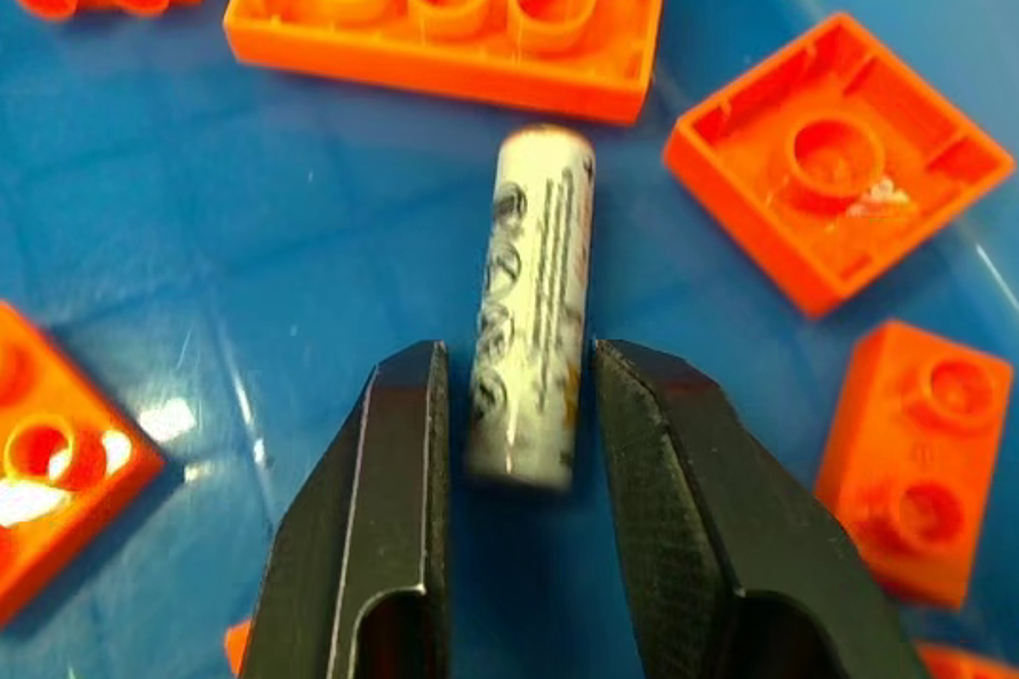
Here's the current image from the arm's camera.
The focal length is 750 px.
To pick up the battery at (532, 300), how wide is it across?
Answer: 0.015 meters
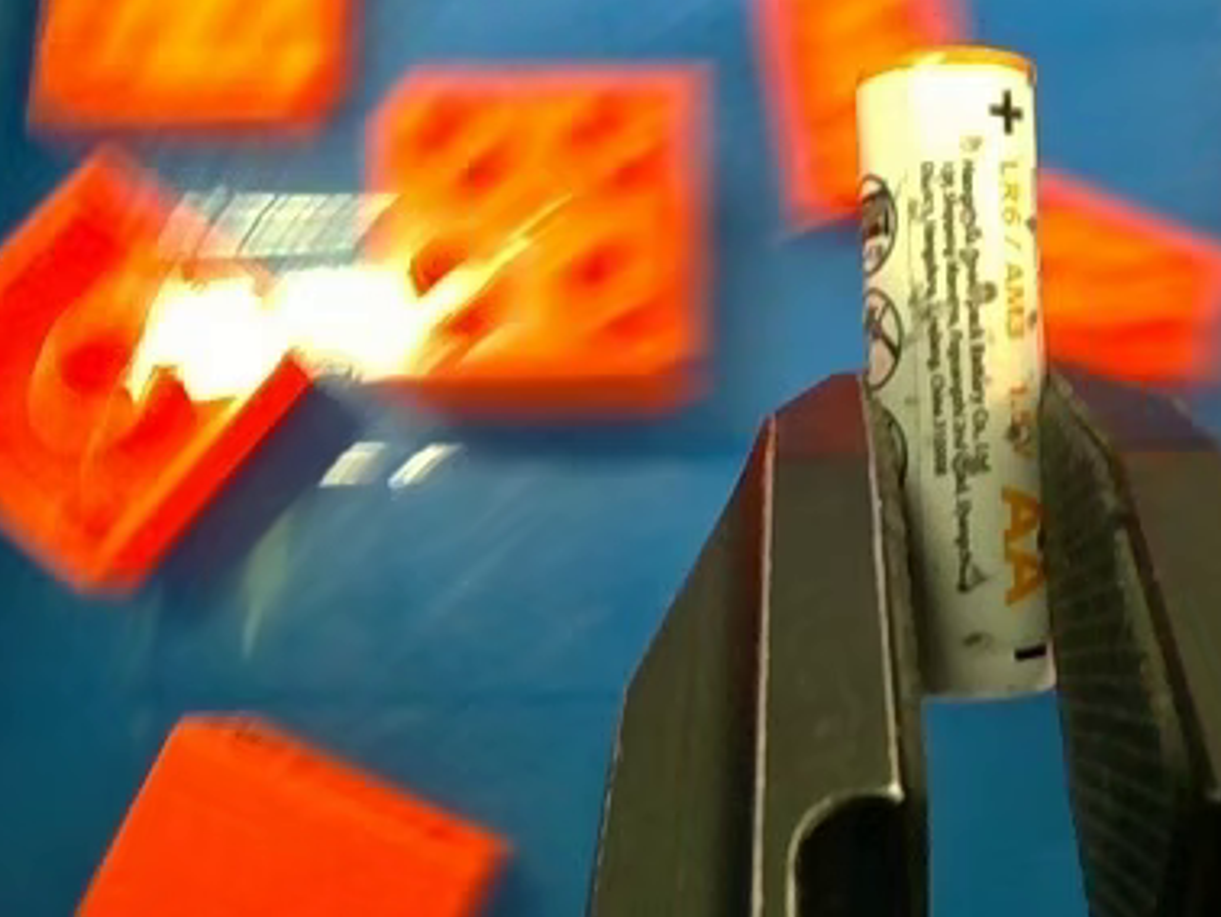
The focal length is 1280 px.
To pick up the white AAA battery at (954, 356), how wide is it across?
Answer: 0.013 meters
